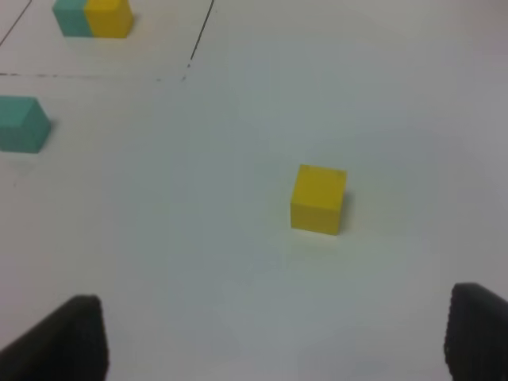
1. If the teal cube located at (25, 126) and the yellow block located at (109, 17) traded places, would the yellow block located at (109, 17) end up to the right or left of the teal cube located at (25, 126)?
left
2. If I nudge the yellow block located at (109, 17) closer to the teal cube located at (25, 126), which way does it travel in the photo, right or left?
left
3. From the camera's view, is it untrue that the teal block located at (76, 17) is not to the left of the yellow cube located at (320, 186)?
yes
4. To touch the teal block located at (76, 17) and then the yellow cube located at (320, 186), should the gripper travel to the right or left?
right
